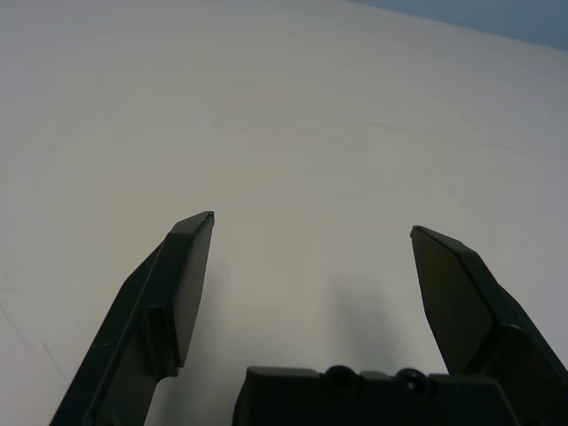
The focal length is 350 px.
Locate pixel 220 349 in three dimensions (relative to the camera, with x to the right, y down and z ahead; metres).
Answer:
(-0.026, 0.055, 0.144)

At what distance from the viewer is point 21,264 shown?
0.150 meters

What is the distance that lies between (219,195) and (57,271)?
8.5 cm

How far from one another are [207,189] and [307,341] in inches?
3.90

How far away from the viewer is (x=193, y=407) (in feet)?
0.423

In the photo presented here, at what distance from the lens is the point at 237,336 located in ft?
0.485

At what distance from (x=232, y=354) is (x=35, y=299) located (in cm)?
8.3

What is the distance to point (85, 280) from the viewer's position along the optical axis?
150 millimetres

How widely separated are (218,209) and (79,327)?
8.4cm

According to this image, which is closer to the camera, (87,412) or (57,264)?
(87,412)

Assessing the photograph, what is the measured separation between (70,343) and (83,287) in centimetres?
2.3

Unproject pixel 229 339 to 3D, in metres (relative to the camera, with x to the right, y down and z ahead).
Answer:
(-0.023, 0.052, 0.147)

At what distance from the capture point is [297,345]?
5.90 inches

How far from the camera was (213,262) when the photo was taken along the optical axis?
169mm

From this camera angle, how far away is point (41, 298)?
0.467ft

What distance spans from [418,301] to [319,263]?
53 millimetres

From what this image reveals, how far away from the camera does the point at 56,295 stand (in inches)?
5.67

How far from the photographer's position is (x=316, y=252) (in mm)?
182

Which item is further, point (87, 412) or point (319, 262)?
point (319, 262)

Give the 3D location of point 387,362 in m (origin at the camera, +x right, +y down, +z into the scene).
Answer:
(0.045, 0.064, 0.153)
